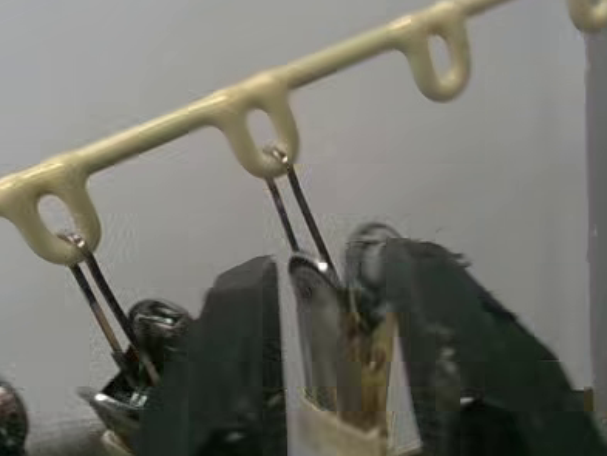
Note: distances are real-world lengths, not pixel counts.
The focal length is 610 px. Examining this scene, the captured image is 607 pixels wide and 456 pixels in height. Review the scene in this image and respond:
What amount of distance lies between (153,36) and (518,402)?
28.27 inches

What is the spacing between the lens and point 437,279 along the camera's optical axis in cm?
8.9

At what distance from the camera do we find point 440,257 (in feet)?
0.317

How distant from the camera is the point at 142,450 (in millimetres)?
68

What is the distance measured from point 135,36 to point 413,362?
2.309ft

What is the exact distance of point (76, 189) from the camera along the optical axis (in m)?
0.150

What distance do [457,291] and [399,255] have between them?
0.015 metres

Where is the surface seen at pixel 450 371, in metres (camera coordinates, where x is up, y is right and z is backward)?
(-0.017, 0.018, -0.074)

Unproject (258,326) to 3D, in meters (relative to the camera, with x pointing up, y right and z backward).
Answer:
(-0.013, -0.006, -0.083)

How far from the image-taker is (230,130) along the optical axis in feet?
0.561

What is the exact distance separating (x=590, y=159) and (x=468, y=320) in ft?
3.081

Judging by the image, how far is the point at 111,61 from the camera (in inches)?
27.94

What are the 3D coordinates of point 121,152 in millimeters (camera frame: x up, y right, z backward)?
(19, -46, -153)

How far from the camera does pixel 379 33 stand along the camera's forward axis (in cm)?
18.2

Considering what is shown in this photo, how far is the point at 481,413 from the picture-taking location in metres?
0.070

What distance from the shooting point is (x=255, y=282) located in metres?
0.096
